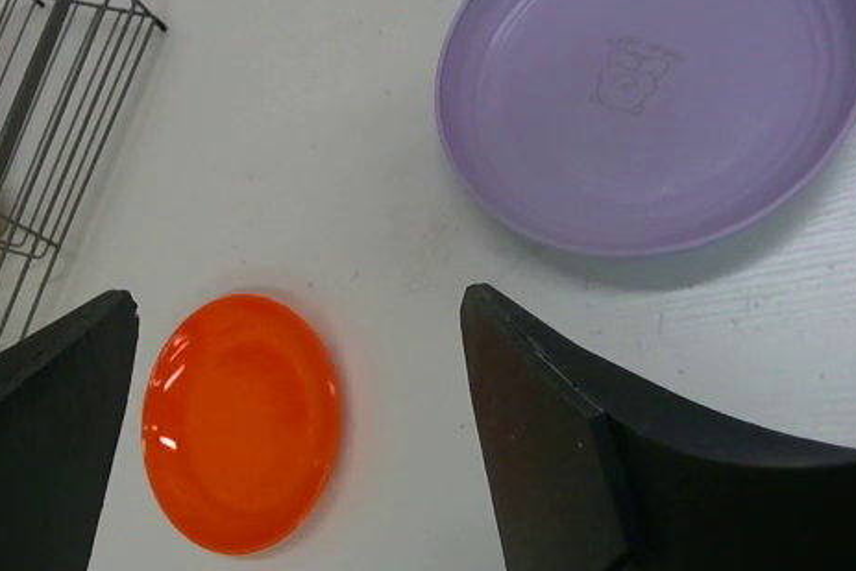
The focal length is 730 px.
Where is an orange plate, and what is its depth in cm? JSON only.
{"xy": [239, 403], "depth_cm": 45.1}
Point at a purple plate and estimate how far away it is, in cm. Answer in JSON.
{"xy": [655, 67], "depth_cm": 36.3}
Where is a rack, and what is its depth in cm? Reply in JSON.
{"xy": [34, 63], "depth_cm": 47.2}
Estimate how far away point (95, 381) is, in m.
0.12
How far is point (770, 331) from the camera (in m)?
0.32
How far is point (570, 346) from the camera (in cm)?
10.6
